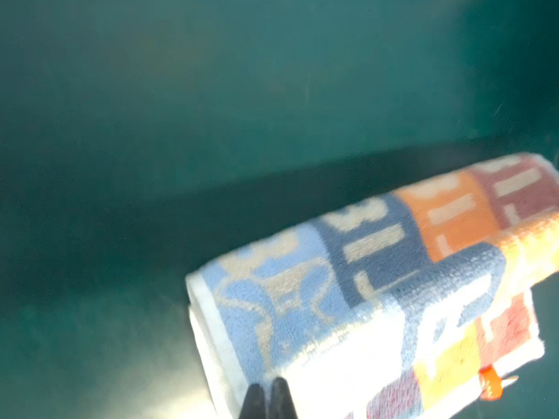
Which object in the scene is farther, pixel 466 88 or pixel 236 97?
pixel 466 88

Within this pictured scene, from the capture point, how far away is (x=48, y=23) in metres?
0.13

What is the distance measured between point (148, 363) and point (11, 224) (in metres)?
0.08

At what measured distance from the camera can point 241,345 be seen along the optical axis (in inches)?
4.91

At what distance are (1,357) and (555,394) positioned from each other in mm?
400

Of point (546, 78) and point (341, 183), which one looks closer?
point (341, 183)

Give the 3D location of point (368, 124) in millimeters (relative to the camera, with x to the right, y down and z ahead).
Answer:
(56, -51, 197)

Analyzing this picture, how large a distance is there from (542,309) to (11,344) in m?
0.37

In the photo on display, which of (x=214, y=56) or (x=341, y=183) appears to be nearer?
(x=214, y=56)

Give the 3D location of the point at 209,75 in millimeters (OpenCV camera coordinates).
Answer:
(-37, -66, 156)

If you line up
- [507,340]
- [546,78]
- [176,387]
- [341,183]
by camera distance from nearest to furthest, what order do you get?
[176,387] → [341,183] → [507,340] → [546,78]

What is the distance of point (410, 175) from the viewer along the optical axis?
21.2 cm

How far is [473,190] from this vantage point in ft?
0.63

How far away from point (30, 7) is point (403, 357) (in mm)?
213

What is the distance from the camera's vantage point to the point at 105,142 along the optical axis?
0.14 meters

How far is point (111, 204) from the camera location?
140 millimetres

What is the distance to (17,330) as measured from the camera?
12.6 cm

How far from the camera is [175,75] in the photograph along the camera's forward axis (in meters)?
0.15

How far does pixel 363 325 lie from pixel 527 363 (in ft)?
0.78

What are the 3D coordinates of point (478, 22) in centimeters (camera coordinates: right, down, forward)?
(15.1, -13.4, 23.6)

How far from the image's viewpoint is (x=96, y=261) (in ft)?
0.45

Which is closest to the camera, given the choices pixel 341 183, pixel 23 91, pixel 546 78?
pixel 23 91

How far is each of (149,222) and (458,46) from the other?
242 mm
